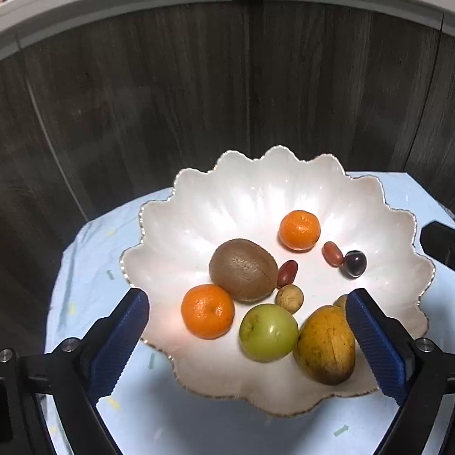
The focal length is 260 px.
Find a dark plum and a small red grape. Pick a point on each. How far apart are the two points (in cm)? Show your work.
Dark plum: at (355, 264), depth ~ 24.6 cm
Small red grape: at (332, 253), depth ~ 26.7 cm
Gap in the image plane ~ 2.0 cm
Depth gap = 26.7 - 24.6 = 2.1 cm
Distance = sqrt(gap in the image plane**2 + depth gap**2) = sqrt(2.0**2 + 2.1**2) = 2.9 cm
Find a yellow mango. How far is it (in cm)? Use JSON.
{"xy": [325, 345], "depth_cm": 17.5}
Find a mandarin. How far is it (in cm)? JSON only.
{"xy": [299, 230], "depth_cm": 26.9}
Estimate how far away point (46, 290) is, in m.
0.379
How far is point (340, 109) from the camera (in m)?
0.449
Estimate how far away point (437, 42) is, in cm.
24.9
